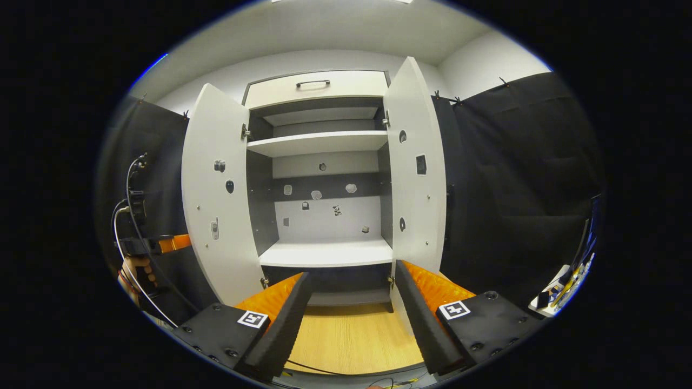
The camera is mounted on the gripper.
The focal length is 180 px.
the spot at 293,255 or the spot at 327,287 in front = the spot at 293,255
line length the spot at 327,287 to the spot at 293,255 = 9.8 centimetres
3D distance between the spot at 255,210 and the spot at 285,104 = 16.9 centimetres
